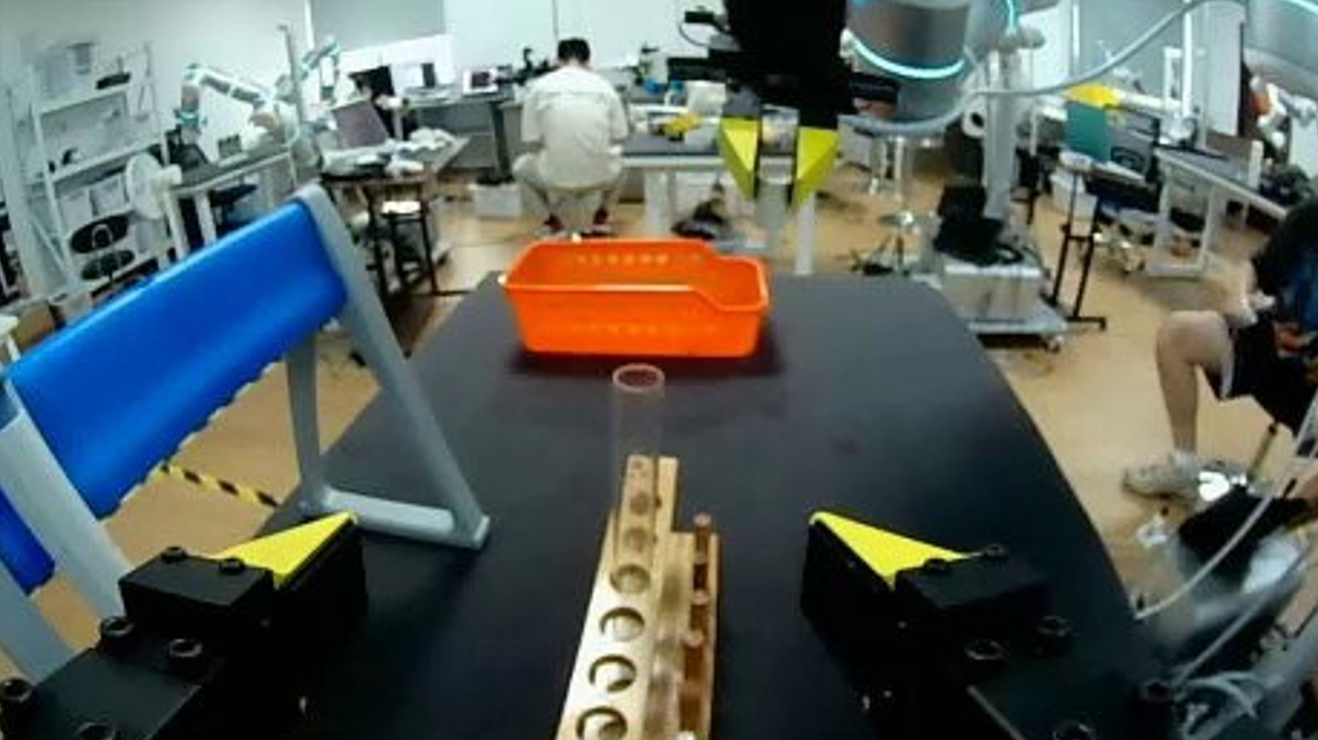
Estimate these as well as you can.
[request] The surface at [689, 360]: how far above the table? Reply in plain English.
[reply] It's 0 mm up.
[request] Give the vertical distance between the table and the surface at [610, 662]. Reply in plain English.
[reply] It's 80 mm up.
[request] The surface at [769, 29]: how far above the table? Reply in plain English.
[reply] Its height is 345 mm.
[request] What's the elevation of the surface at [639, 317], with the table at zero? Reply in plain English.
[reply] Its height is 54 mm.
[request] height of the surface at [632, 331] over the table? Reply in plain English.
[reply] It's 35 mm up.
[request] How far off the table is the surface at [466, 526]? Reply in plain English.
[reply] It's 21 mm up.
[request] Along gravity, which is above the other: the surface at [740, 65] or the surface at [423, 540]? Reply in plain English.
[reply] It's the surface at [740, 65].
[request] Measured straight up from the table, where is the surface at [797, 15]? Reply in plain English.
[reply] Its height is 354 mm.
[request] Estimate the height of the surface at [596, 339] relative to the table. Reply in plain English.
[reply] It's 24 mm up.
